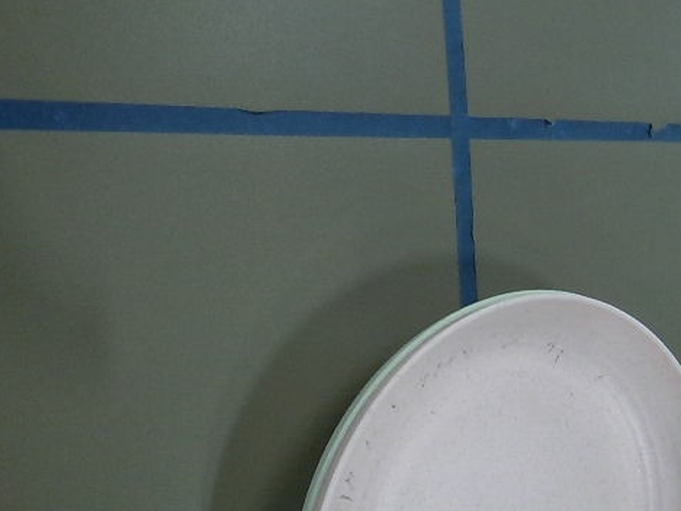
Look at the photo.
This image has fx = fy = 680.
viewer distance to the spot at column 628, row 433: 321 mm.
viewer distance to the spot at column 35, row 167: 228 mm.
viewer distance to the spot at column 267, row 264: 263 mm.
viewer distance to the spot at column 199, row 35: 254 mm.
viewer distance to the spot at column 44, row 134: 229 mm.
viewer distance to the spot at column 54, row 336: 229 mm.
